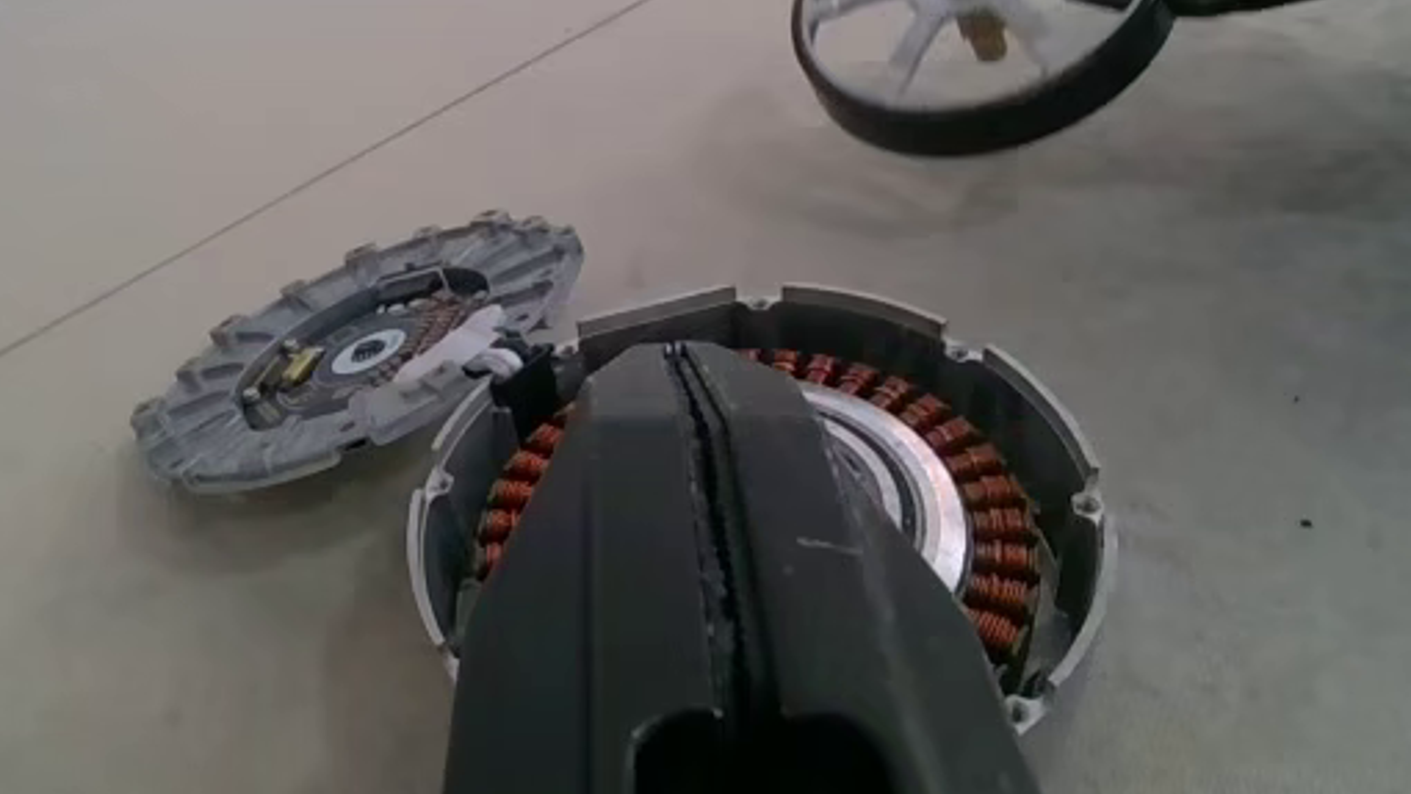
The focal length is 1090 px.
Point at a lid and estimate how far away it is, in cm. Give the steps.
Location: (363, 358)
Endpoints: (140, 442), (582, 258)
Size in the image = √((582 − 140)² + (442 − 258)²) = 479 px
Physical size ≈ 8.3 cm
Distance from the camera = focal length × physical size ÷ size in the image = 1090 × 8.3 ÷ 479 = 18.9 cm
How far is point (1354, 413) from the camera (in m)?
0.160
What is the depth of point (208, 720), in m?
0.146
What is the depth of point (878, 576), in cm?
6.3
